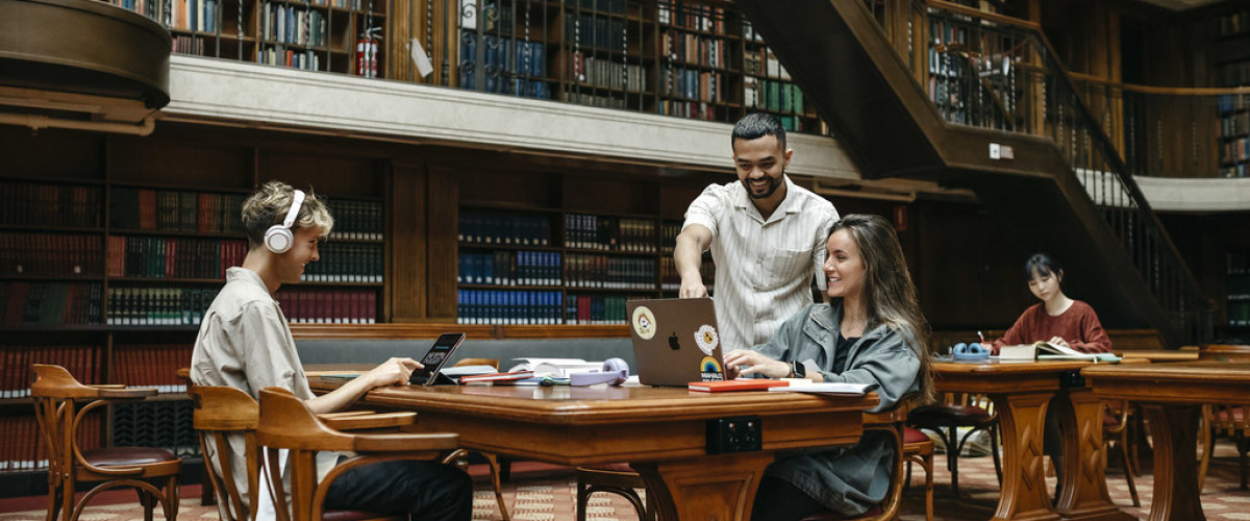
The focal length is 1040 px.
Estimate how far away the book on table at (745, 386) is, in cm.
212.9
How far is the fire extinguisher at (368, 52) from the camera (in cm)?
691.0
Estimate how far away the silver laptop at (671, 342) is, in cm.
226.0
